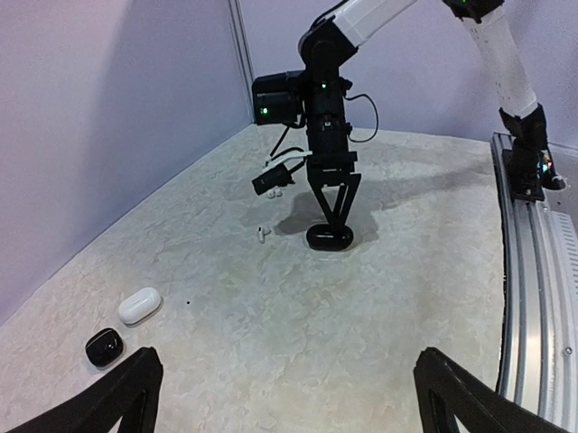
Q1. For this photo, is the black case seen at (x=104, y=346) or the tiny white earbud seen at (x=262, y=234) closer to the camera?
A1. The black case.

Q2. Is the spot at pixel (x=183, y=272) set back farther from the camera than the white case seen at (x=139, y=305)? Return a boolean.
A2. True

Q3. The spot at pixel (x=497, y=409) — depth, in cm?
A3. ~5.2 centimetres.

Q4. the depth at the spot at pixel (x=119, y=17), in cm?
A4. ~51.2 centimetres.

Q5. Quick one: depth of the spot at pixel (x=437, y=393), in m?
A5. ~0.077 metres.

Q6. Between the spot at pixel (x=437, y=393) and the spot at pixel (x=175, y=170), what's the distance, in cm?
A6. ~77.0 centimetres.

